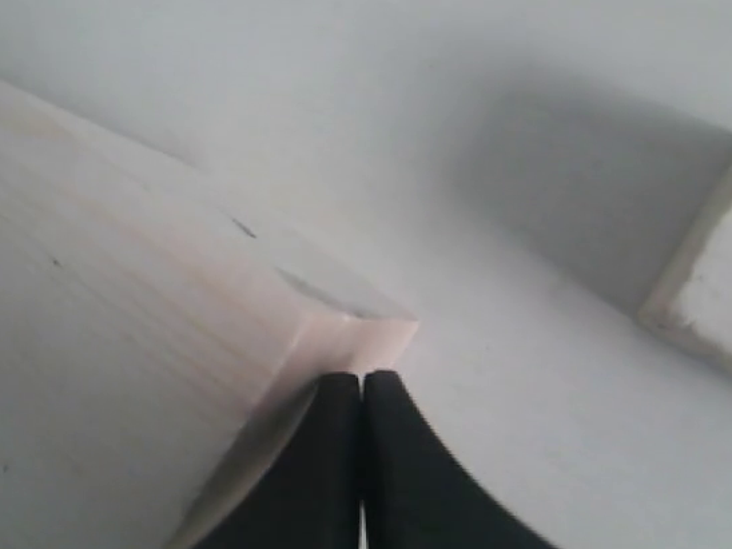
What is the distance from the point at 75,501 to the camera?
10.9 cm

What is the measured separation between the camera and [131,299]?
108 mm

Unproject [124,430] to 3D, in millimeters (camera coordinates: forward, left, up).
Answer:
(107, 39, -25)

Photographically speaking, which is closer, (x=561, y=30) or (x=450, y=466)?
(x=450, y=466)

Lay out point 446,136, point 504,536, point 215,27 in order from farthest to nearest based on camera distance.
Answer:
point 215,27
point 446,136
point 504,536

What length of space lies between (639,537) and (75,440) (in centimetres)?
12.4

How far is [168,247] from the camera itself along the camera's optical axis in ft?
0.354

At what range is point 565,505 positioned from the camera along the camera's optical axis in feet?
0.530

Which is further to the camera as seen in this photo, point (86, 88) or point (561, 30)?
point (86, 88)

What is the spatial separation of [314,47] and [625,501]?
0.145 meters

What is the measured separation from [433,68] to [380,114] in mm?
19

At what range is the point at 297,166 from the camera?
0.189 metres

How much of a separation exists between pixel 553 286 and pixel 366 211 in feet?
0.175

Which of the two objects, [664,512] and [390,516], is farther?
[664,512]

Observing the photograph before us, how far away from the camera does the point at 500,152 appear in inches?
6.78

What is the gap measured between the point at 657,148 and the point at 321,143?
0.289ft

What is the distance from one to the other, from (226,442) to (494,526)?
0.047 metres

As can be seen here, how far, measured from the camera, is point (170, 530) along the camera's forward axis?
0.104 metres

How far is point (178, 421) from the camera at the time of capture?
10.5 centimetres

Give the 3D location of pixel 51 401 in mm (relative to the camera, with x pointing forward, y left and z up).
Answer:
(111, 52, -21)

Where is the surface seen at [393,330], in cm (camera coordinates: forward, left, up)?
(15.4, -0.6, -1.3)

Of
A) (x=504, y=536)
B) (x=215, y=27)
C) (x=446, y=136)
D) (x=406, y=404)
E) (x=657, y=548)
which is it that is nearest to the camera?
(x=504, y=536)

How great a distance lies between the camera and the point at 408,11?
0.183 metres
